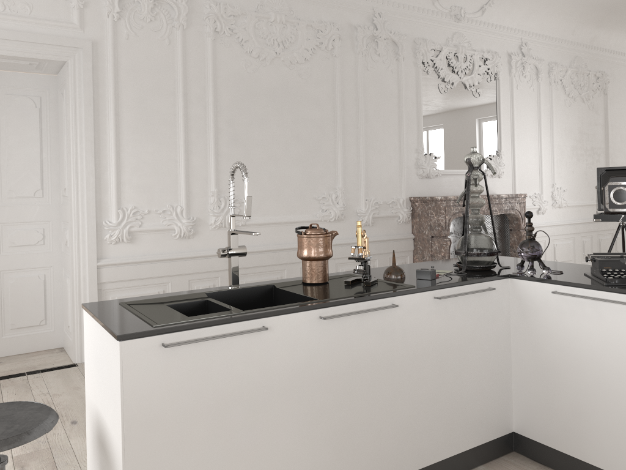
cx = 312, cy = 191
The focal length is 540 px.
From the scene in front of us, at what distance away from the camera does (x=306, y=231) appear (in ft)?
8.51

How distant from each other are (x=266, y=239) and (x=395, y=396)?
311 cm

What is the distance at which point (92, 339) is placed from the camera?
2.06 m

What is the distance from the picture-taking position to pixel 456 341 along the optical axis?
249 cm

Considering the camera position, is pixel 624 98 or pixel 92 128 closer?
pixel 92 128

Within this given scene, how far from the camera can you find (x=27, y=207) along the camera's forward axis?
4.65m

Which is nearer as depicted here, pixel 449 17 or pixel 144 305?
pixel 144 305

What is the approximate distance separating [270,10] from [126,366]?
4298mm

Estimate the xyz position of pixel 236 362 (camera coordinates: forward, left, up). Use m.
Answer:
(1.90, 0.27, -0.60)

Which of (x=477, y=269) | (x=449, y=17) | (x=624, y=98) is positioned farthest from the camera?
(x=624, y=98)

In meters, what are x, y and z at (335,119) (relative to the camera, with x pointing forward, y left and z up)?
(5.72, -0.24, 0.76)

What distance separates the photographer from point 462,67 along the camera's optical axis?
6.72m

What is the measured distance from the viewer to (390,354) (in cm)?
227

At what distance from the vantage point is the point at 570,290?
2422mm

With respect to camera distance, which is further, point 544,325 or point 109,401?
point 544,325

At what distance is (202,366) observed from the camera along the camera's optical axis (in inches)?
72.1

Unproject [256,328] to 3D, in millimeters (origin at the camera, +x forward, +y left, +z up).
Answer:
(1914, 200, -486)

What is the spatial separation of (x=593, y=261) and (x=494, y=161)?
15.4 feet

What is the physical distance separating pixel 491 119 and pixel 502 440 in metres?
5.11

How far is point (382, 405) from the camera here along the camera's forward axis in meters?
2.25

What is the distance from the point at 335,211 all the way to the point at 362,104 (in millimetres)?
1213

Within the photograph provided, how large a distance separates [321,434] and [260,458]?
0.87 feet

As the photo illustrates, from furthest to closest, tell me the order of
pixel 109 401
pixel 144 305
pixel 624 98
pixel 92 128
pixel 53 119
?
pixel 624 98 > pixel 53 119 > pixel 92 128 > pixel 144 305 > pixel 109 401
